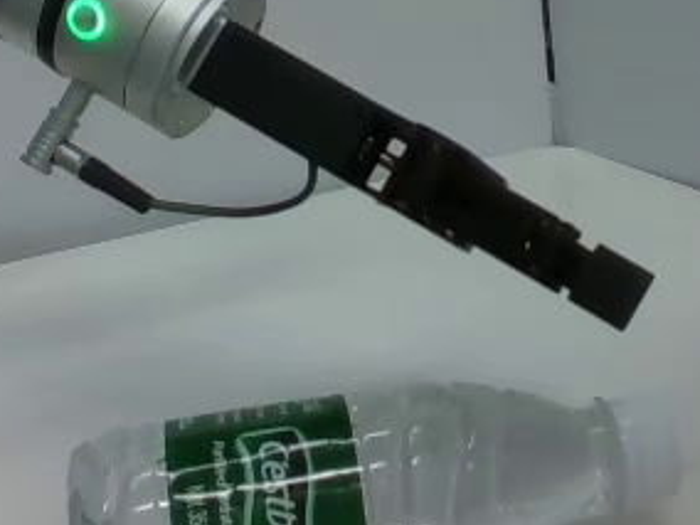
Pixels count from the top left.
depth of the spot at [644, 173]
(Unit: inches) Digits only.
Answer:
33.8
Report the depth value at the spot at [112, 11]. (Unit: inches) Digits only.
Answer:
16.6
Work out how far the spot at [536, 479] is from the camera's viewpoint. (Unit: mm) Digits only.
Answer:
442
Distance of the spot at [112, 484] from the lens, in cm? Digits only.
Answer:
43.4
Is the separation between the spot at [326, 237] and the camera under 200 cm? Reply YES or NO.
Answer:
YES
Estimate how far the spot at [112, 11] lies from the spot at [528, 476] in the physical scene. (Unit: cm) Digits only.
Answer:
18.1
